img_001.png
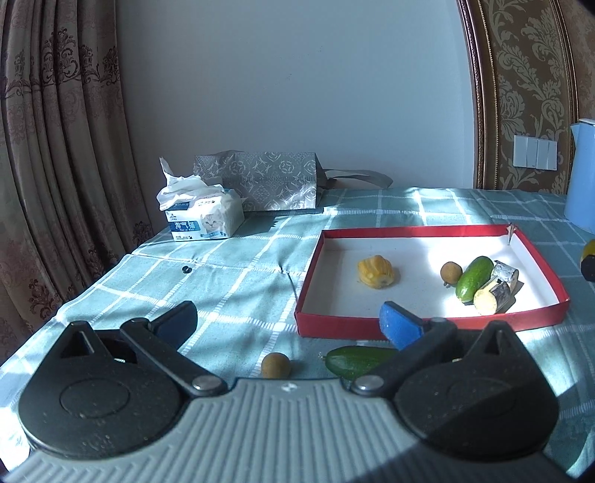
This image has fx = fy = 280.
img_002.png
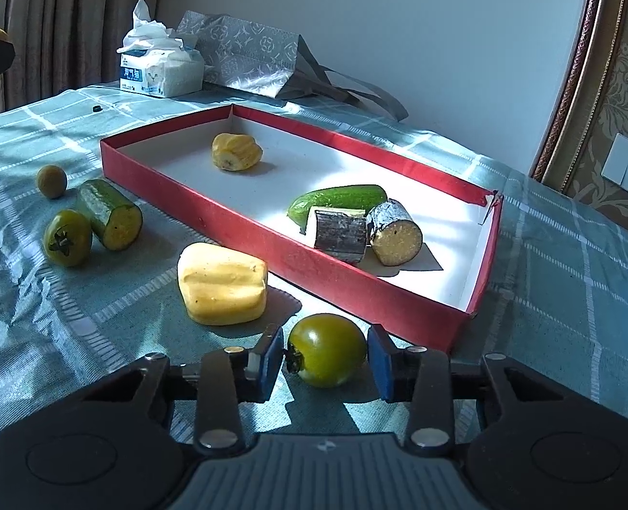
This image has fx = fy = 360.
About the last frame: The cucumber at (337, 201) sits 24.6 centimetres from the camera.
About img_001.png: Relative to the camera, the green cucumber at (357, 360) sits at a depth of 20.2 centimetres.
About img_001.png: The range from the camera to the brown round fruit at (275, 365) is 21.5 centimetres.
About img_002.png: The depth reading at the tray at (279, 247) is 20.0 centimetres.
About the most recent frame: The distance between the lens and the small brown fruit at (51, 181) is 23.1 centimetres.
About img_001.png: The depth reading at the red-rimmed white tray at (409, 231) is 38.2 centimetres.
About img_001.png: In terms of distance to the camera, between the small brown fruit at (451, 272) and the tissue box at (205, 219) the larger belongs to the tissue box.
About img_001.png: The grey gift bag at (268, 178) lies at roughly 57.4 centimetres from the camera.
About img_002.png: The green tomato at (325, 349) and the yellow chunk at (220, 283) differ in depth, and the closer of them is the green tomato.
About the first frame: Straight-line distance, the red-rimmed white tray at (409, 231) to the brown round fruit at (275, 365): 27.7 centimetres.
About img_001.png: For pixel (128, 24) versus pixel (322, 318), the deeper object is pixel (128, 24).
